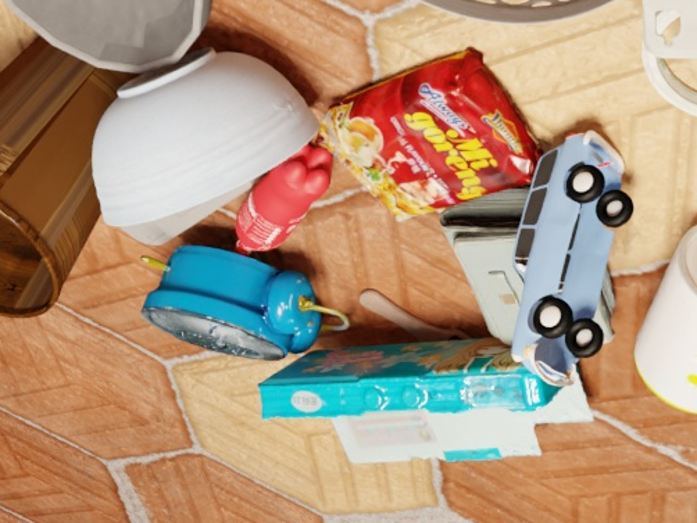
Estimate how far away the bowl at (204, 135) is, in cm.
81.6
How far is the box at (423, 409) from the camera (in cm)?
97.7
